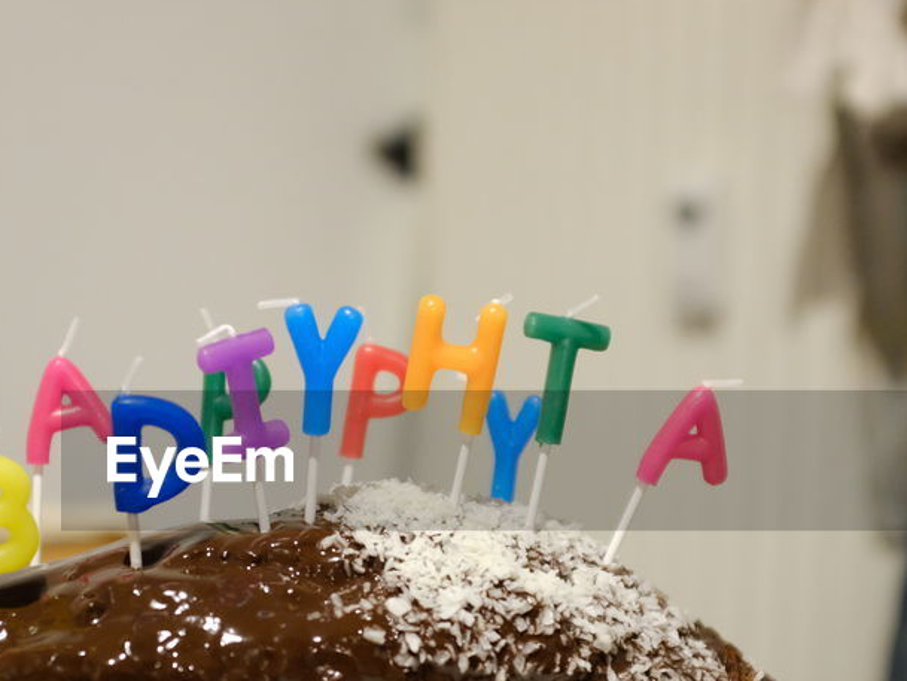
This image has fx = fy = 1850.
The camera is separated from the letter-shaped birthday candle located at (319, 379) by 465 millimeters.
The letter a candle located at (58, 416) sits 454 millimeters from the camera.
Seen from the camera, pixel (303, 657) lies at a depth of 437 millimeters.
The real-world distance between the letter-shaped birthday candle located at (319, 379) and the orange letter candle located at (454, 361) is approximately 39 millimeters.
